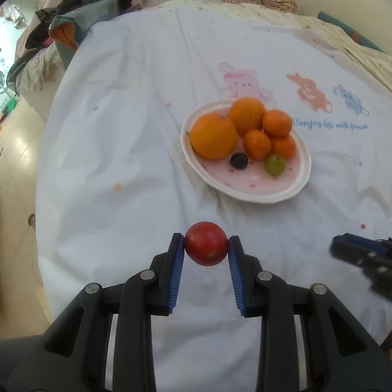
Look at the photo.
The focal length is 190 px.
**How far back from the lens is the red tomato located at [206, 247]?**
10.9 centimeters

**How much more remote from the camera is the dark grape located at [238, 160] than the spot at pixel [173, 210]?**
3.6 centimeters

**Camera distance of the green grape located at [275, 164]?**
23.2 centimeters

